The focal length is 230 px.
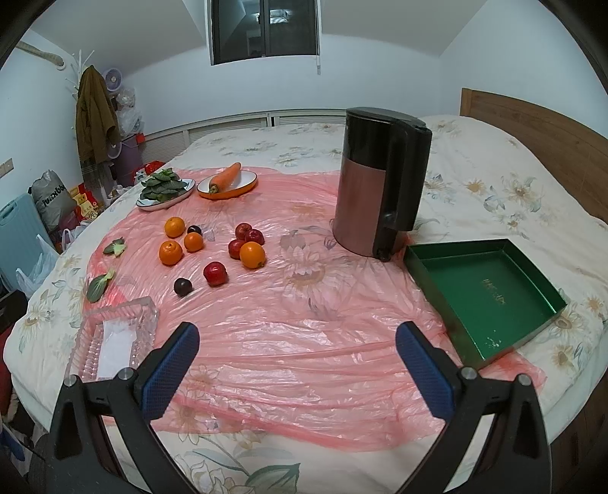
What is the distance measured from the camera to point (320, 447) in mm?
151

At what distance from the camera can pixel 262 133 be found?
1204 mm

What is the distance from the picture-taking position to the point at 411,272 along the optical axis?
33.0 cm

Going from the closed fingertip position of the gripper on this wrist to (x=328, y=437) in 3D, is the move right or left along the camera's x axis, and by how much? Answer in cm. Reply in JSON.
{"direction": "right", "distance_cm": 2.6}

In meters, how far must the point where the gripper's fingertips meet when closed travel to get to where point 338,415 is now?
0.123

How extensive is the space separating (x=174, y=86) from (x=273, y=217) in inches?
81.39

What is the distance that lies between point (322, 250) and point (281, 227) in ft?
0.325

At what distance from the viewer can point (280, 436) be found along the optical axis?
16.0cm

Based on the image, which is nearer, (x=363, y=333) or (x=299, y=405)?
(x=299, y=405)

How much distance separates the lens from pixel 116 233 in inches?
17.53

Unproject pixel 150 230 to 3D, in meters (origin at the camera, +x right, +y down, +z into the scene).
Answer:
(-0.325, -0.054, 0.442)

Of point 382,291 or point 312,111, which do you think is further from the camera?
point 312,111

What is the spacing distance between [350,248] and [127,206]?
0.676 metres

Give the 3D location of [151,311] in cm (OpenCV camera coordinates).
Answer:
(-20.6, 7.9, 27.6)

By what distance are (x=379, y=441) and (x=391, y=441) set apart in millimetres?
12

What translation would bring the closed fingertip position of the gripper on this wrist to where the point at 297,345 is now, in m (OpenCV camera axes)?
(-0.001, 0.060, 0.109)

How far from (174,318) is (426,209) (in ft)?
1.798

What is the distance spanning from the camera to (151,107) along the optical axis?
61.63 inches

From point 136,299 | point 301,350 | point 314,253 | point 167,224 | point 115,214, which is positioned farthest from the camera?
point 115,214

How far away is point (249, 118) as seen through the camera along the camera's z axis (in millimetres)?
1787

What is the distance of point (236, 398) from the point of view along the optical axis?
18.9 centimetres

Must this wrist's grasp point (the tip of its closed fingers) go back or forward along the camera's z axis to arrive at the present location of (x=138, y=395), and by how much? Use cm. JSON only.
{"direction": "back", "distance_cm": 7.7}

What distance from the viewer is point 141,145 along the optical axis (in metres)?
1.793

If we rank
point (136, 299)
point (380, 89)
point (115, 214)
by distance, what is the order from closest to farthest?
point (136, 299), point (115, 214), point (380, 89)

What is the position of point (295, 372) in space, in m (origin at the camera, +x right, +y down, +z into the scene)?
(-0.002, 0.116, 0.211)

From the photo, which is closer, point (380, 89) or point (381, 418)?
point (381, 418)

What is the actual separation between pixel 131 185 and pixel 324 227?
2.064m
